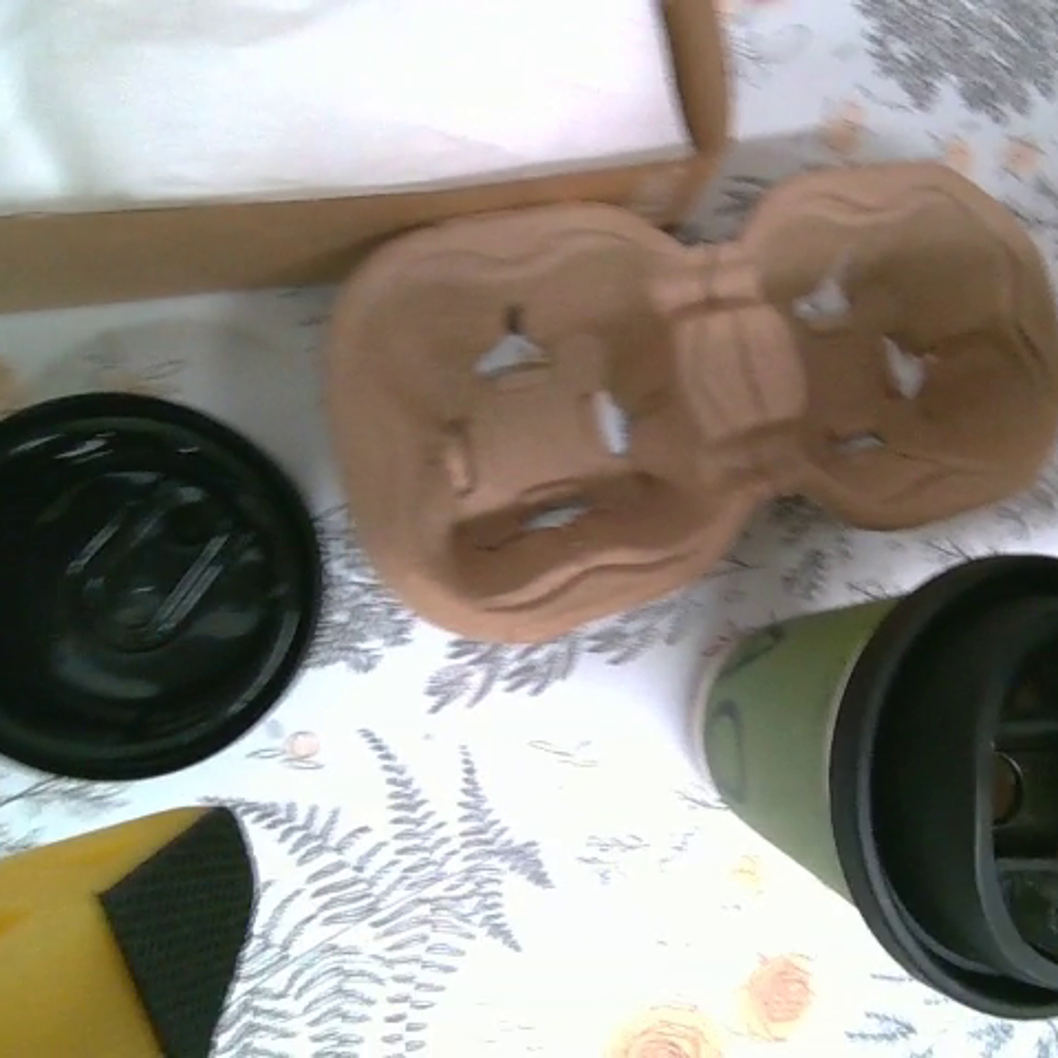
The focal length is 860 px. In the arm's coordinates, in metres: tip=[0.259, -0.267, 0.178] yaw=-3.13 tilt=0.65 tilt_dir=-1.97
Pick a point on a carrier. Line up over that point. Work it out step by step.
Carrier: pixel (699, 397)
Where the gripper would land: (490, 725)
Gap right in the image ≈ 0.050 m
Gap up in the image ≈ 0.088 m
Image right, in the arm's axes = (cos(yaw), sin(yaw)) = (cos(-3.13), sin(-3.13)) = (-1.000, -0.012)
Image up, in the arm's axes = (-sin(yaw), cos(yaw)) = (0.012, -1.000)
Move = gap right × image right + gap up × image up = 0.050 × (-1.000, -0.012) + 0.088 × (0.012, -1.000) = (-0.049, -0.089) m
Target = tip + move = (0.259, -0.267) + (-0.049, -0.089) = (0.210, -0.356) m
Length of the move = √((-0.049)² + (-0.089)²) = 0.102 m
Lined up before moving (within 0.02 m)? 0.102 ≥ 0.02, so no
